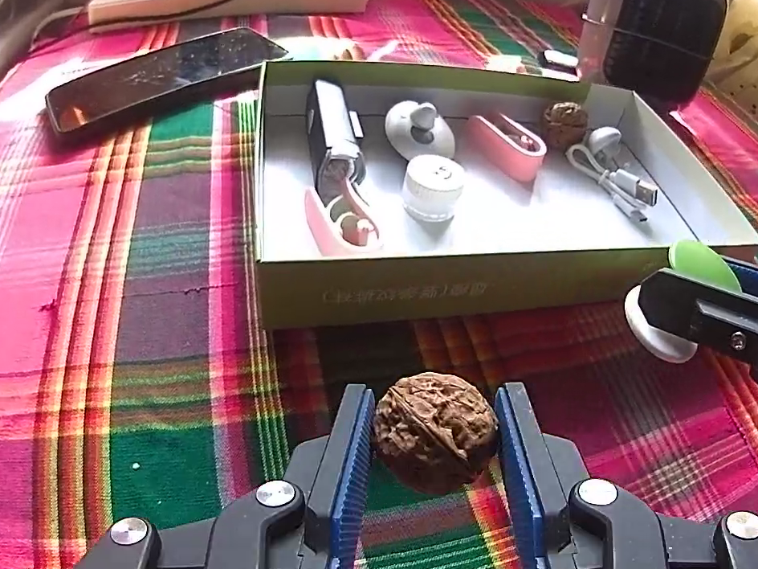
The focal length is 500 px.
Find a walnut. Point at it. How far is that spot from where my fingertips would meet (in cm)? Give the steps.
Where the fingertips would meet: at (432, 402), depth ~ 13.1 cm
Walnut: at (436, 432), depth ~ 10.2 cm
Ahead = object depth - fingertip depth = 10.2 - 13.1 = -2.9 cm
Right of the fingertips ~ 0.1 cm
Down from the fingertips ~ -0.1 cm
Distance = sqrt(ahead**2 + right**2 + down**2) = sqrt((-2.9)**2 + 0.1**2 + (-0.1)**2) = 2.9 cm
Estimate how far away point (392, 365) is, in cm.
17.1
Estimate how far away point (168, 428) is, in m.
0.14
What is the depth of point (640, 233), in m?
0.25
